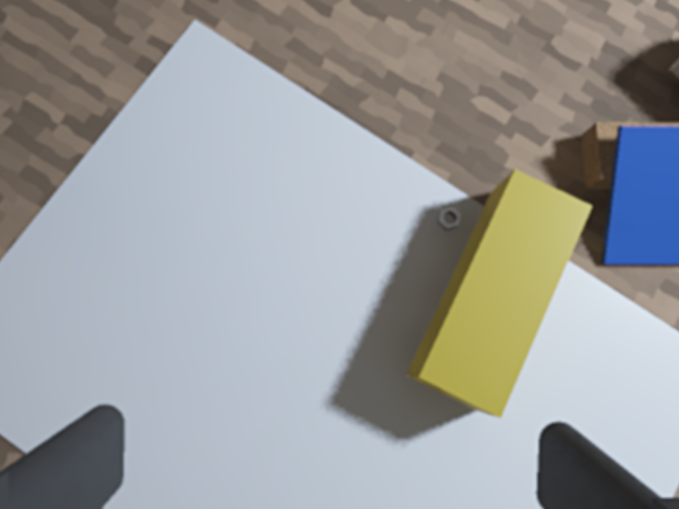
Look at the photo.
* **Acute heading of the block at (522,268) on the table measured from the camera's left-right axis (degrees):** 63
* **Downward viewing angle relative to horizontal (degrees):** 79
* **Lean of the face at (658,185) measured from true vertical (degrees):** 67
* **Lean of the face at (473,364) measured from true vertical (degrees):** 90
